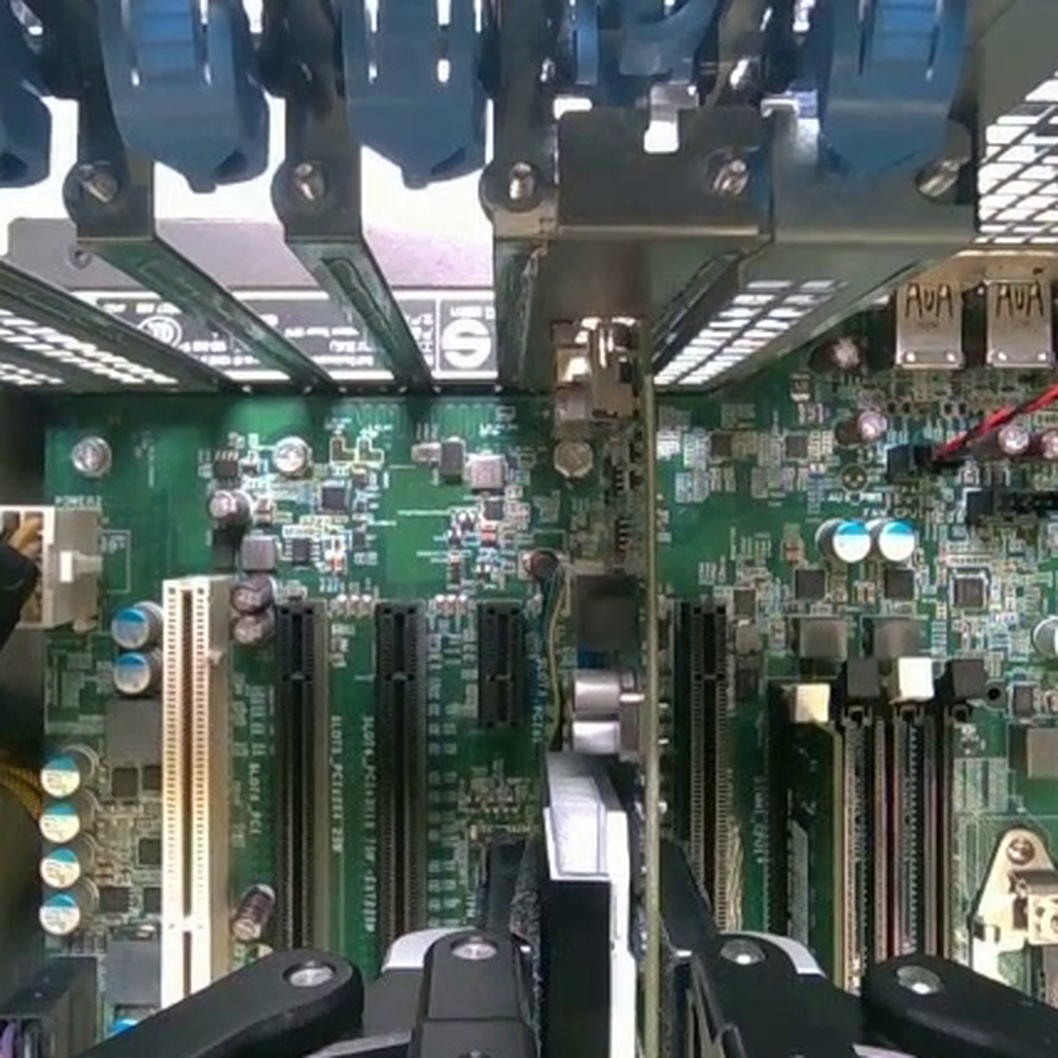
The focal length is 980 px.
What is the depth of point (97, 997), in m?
0.20
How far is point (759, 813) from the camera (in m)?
0.20
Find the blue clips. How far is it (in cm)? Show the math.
Position in the image: (415, 45)
Opposite edges: (345, 71), (476, 64)
Apparent size = sqrt((476 - 345)**2 + (71 - 64)**2) = 131 px
Real size ~ 1.1 cm
Distance = focal length * real size / apparent size = 980 * 1.1 / 131 = 8.2 cm
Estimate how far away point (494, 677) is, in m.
0.20
